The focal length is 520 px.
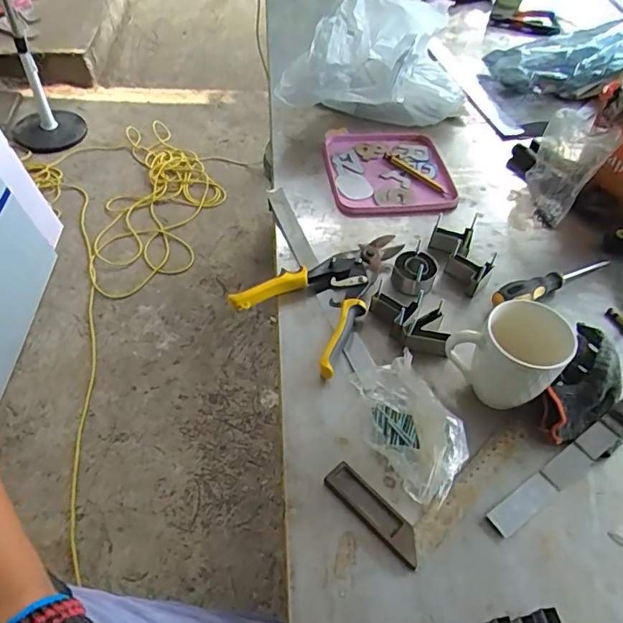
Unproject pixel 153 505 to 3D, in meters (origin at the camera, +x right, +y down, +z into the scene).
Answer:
(-0.370, 0.454, 1.219)

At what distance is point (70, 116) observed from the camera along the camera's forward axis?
2.086 meters

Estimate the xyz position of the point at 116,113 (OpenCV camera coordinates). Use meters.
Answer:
(-0.808, -0.823, 2.164)

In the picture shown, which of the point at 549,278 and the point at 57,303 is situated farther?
the point at 57,303

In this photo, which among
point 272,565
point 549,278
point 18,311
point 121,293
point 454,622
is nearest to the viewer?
point 454,622

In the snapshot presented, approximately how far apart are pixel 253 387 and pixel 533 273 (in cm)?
90.2

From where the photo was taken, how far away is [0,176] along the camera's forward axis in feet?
4.752

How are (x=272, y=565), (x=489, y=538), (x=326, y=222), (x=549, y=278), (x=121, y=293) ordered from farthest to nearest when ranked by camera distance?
(x=121, y=293) → (x=272, y=565) → (x=326, y=222) → (x=549, y=278) → (x=489, y=538)

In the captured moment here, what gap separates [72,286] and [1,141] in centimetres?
45.5

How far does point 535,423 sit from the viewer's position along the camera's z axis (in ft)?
1.806

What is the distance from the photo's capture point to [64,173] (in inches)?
76.87

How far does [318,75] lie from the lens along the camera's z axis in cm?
82.1

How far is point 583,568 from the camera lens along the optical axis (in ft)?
1.544

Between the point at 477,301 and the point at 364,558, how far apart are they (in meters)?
0.362

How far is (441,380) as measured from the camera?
0.599 metres

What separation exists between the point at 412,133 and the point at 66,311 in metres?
1.168

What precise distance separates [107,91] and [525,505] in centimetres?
235.4

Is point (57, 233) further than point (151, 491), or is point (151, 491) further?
point (57, 233)

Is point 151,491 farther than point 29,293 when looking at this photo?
No

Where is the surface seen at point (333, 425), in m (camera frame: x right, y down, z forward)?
(0.023, 0.120, 0.548)

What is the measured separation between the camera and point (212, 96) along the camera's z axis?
2.220 m

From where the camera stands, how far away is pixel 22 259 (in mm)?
1499

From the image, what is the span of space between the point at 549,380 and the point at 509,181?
43.4cm
